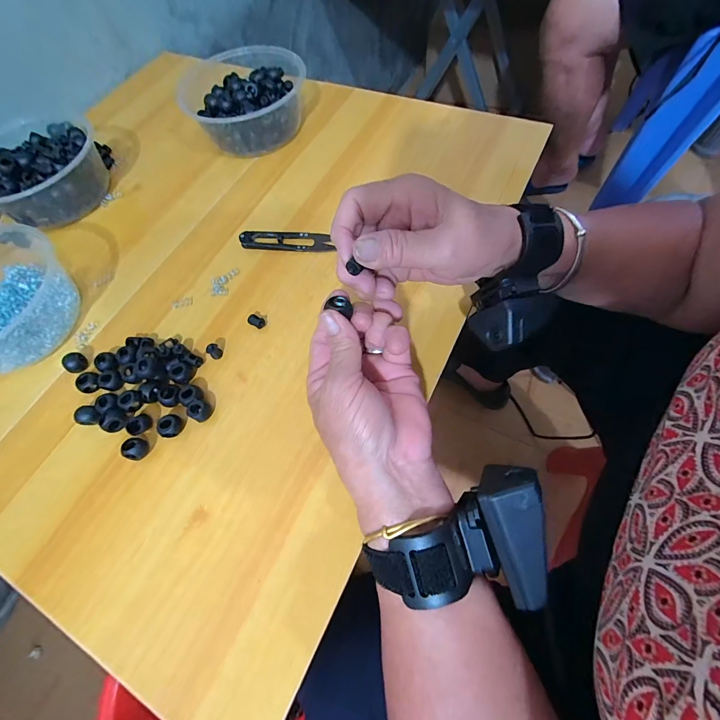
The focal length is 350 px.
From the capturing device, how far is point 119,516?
0.249 meters

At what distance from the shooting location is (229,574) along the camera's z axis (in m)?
0.227

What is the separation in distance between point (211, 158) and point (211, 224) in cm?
11.0

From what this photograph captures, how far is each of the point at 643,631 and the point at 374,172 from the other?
1.387ft

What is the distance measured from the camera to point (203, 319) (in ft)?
1.030

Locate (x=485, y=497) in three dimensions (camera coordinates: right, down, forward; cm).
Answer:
(6.4, 7.0, 18.0)

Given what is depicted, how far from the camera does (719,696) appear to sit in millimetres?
111

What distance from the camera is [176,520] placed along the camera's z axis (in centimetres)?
24.4

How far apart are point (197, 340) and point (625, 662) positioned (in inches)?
12.93

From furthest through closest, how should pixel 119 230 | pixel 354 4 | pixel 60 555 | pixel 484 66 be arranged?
pixel 484 66 → pixel 354 4 → pixel 119 230 → pixel 60 555

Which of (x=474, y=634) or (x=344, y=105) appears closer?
(x=474, y=634)

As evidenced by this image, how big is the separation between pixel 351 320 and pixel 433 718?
0.658 feet

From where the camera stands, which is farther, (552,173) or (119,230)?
(552,173)

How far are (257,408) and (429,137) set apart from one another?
0.351 m

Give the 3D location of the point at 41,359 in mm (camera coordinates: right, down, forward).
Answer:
(-273, -1, 302)

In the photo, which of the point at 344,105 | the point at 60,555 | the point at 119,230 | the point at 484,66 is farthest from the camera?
the point at 484,66

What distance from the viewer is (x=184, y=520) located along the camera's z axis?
24.3 centimetres

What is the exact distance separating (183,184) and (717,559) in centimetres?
50.6

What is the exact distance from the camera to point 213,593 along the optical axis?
0.224 m

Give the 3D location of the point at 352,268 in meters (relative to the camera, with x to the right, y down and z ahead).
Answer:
(-0.004, -0.052, 0.202)

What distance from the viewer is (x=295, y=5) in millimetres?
687

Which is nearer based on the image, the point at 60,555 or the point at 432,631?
the point at 432,631

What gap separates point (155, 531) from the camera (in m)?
0.241
